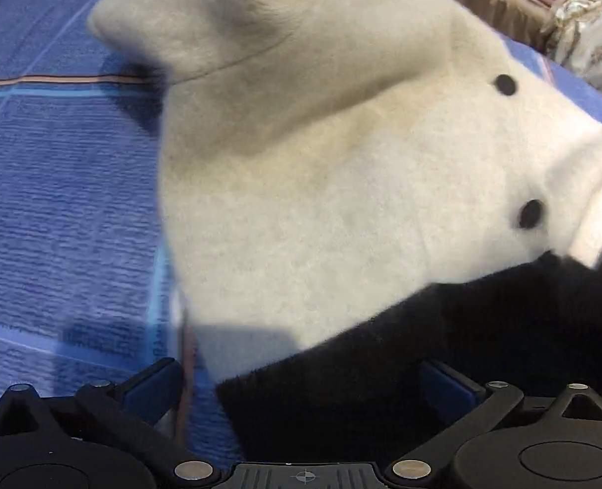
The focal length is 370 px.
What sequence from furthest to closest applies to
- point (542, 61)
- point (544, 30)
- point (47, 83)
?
point (544, 30), point (542, 61), point (47, 83)

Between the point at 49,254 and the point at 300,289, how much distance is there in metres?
0.12

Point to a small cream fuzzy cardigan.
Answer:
[338,159]

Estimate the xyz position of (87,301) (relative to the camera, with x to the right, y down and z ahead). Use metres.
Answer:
(-0.093, 0.023, 0.141)

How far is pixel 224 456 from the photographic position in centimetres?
12.5

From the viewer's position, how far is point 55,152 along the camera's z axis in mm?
171

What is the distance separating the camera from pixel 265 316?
132mm

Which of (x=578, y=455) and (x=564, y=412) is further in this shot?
(x=564, y=412)

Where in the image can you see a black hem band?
[462,347]

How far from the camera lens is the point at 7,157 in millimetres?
164

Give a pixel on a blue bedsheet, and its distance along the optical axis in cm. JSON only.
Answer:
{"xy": [15, 208], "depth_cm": 15.2}

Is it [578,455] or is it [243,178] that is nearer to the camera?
[578,455]

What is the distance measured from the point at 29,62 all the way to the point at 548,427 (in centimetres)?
34.2

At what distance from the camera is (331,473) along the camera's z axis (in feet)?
0.19

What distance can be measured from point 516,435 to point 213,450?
0.11m

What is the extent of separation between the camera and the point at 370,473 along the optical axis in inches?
2.26

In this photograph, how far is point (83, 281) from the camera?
0.475 ft

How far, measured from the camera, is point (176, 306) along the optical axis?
0.489ft

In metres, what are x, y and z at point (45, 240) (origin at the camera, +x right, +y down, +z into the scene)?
(-0.124, -0.004, 0.149)

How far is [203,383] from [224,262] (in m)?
0.05
